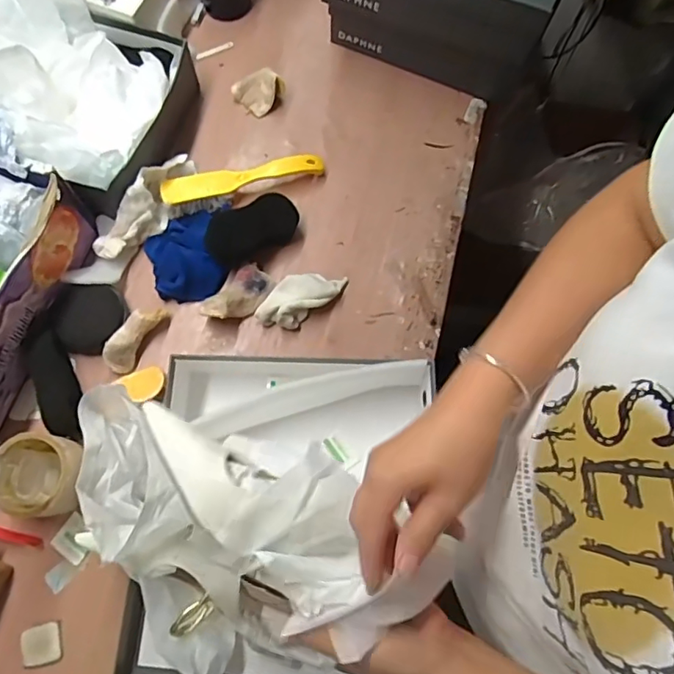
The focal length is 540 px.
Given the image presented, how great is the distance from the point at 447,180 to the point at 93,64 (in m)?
0.515

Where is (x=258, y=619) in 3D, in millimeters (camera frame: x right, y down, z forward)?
(-85, 298, 592)

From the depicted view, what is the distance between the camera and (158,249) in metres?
0.694

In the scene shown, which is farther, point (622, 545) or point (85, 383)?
point (85, 383)

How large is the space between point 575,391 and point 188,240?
53.6 centimetres

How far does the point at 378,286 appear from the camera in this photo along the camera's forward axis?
28.49 inches

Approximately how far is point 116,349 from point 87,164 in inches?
9.07

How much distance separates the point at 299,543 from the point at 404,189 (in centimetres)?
52.1

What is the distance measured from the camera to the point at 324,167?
75.6 centimetres

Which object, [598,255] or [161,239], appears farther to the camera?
[161,239]

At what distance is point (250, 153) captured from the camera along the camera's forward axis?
0.777 meters

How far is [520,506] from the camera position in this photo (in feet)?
1.218

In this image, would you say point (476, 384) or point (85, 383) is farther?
point (85, 383)

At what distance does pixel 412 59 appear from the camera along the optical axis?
78.0 cm

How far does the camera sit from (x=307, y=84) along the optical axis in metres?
0.811

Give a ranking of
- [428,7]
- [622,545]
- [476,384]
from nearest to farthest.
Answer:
[622,545], [476,384], [428,7]

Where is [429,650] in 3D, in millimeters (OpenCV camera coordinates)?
(63, 217, 400)

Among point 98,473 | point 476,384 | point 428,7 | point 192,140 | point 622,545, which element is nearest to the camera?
point 622,545

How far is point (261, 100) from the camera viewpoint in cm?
77.7

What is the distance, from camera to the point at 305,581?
0.399 meters

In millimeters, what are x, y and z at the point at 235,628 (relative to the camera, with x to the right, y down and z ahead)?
(-109, 304, 583)

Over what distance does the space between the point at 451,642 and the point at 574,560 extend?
6.23 inches

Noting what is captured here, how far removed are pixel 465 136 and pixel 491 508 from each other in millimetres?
557
